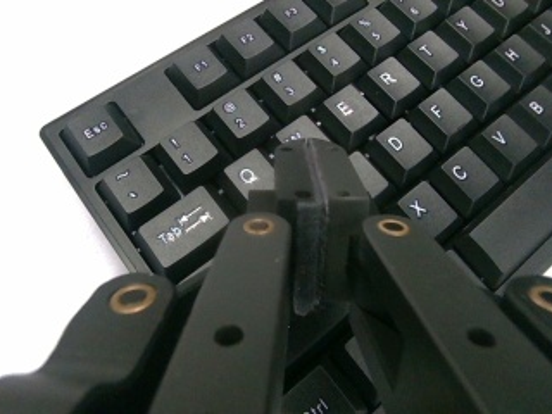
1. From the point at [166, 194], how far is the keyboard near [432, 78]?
Looks like 9.3 centimeters.
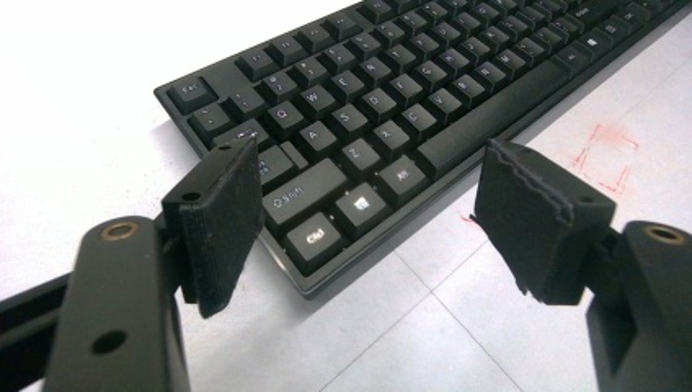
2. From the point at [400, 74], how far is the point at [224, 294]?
Looks like 15.1 centimeters.
